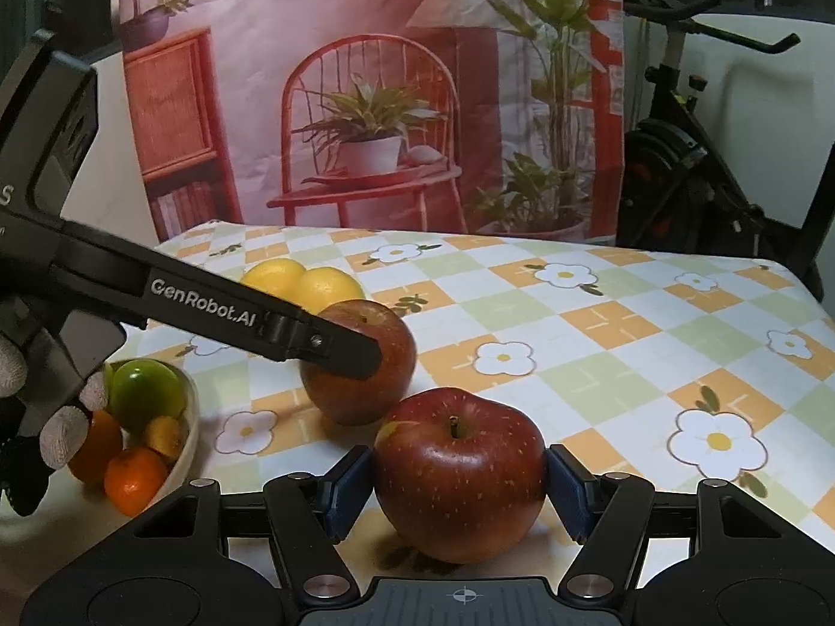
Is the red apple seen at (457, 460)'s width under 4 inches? yes
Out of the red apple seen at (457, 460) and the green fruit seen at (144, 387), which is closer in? the red apple
